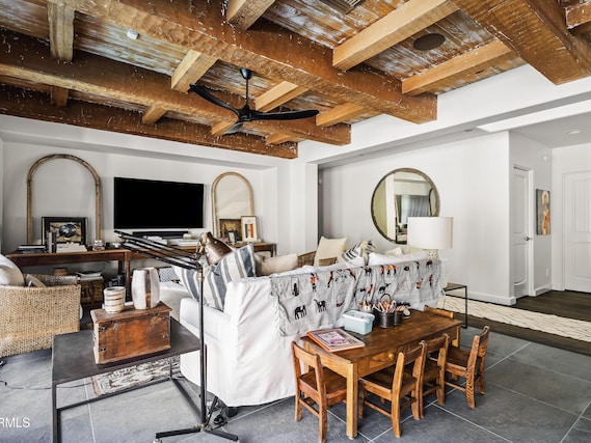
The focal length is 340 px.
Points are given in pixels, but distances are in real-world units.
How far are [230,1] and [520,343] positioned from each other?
12.2 ft

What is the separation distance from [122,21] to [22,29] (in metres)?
1.19

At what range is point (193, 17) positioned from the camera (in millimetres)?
2105

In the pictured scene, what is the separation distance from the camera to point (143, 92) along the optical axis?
127 inches

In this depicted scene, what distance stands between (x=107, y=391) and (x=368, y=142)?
13.4ft

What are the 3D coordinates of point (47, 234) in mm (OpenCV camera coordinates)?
(-3105, 168, 4170)

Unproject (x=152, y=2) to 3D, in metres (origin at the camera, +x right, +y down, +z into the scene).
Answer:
(-0.83, -1.26, 1.94)

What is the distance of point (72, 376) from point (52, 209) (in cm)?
398

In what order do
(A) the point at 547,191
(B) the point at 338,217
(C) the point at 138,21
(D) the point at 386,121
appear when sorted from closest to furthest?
1. (C) the point at 138,21
2. (D) the point at 386,121
3. (A) the point at 547,191
4. (B) the point at 338,217

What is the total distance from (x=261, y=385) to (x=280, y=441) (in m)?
0.32

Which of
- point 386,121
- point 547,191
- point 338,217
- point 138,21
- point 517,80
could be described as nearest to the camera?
point 138,21

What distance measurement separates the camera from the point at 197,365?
7.28 feet

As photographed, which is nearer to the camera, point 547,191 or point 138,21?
point 138,21

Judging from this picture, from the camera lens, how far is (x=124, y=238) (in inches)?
60.8

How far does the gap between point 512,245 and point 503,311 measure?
1.02 meters

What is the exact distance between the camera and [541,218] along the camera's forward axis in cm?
555

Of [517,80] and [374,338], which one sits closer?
[374,338]

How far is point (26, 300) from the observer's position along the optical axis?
2.46m

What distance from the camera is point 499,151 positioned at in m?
4.75

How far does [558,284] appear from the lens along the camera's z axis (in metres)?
5.83

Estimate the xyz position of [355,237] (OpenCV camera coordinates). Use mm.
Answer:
(1180, 306, 6710)

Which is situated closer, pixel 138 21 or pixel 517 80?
pixel 138 21

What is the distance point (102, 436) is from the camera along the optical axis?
1.80m
